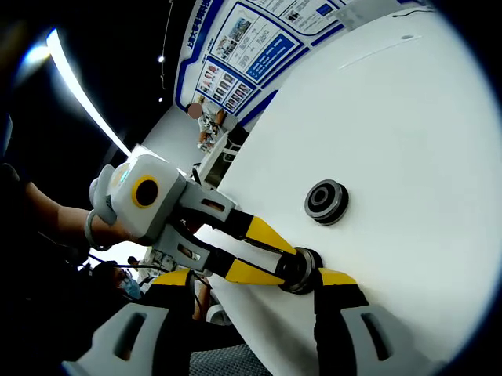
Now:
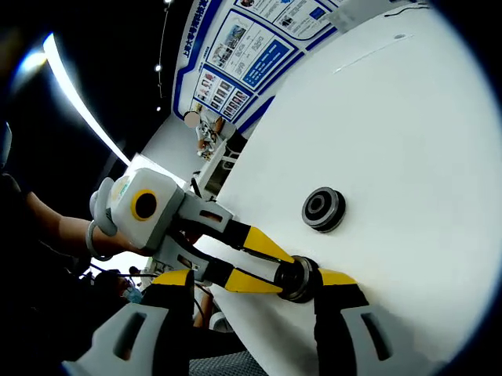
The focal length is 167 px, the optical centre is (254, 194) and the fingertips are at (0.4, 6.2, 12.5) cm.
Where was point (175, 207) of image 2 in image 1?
[176, 195]
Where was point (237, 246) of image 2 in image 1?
[239, 236]
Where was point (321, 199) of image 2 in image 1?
[325, 191]
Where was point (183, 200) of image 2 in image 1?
[185, 189]
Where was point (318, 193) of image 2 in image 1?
[322, 186]
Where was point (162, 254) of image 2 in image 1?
[162, 244]
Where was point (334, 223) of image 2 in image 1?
[337, 216]
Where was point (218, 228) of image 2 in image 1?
[220, 217]
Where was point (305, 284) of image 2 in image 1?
[306, 277]
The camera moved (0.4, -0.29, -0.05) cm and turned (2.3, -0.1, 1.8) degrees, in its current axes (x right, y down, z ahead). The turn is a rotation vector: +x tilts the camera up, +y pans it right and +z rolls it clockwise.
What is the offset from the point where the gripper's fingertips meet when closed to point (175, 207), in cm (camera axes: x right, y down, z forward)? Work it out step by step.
In image 1: (176, 195)
Lens distortion: small
With the camera's turn undone = (176, 195) rotated by (-2.3, 0.1, -1.8) degrees = (176, 204)
Disparity in y = 204 - 207 = -3 px, too small to triangulate
Depth by eye ≈ 15.1 cm
Right of the camera ≈ -7.8 cm
Down from the camera ≈ 1.3 cm
Offset = (right, down, depth) - fingertips = (-7.8, 1.3, 15.1) - (0.4, 6.2, 12.5) = (-8.2, -4.9, 2.6) cm
Between the fingers? no
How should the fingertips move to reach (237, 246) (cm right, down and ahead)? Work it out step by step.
In image 1: (239, 236)
Lens distortion: small
With the camera's turn undone = (239, 236) rotated by (-2.3, 0.1, -1.8) degrees = (241, 244)
Disparity in x = 241 - 237 = 4 px, too small to triangulate
Depth by eye ≈ 14.2 cm
Right of the camera ≈ -1.5 cm
Down from the camera ≈ 4.6 cm
Offset = (right, down, depth) - fingertips = (-1.5, 4.6, 14.2) - (0.4, 6.2, 12.5) = (-1.9, -1.6, 1.7) cm
Between the fingers? no
